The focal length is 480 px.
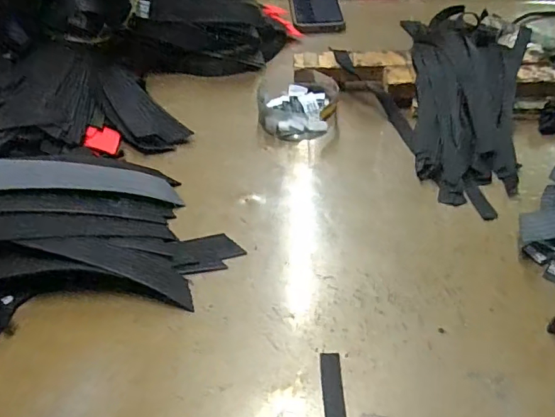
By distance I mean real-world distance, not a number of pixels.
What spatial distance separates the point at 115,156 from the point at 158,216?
10.9 centimetres

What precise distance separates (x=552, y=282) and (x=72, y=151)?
512 millimetres

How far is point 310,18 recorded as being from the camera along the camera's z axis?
78.5 centimetres

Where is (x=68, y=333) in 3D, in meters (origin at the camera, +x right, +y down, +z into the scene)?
(-0.179, 0.108, 0.428)

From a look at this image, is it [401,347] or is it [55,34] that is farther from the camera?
[55,34]

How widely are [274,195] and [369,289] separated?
15.2 centimetres

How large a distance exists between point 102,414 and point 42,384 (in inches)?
2.31

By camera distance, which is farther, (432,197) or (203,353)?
(432,197)

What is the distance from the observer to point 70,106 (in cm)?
58.3

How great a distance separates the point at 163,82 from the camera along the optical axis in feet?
2.286

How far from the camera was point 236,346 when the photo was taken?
1.343 ft

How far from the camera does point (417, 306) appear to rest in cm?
42.0

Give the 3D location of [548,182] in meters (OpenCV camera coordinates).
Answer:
(0.288, -0.027, 0.494)

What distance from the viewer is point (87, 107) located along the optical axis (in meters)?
0.591

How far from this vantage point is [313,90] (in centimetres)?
63.6

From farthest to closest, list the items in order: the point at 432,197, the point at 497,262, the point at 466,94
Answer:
the point at 466,94 > the point at 432,197 > the point at 497,262

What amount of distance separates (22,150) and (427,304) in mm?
434

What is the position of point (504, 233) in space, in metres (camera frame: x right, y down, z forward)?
(0.229, 0.025, 0.472)

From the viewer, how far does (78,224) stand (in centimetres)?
48.0

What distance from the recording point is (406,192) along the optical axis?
516mm

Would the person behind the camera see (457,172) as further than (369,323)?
Yes

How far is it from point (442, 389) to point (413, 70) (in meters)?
0.395

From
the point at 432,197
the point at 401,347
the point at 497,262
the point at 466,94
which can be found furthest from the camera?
the point at 466,94
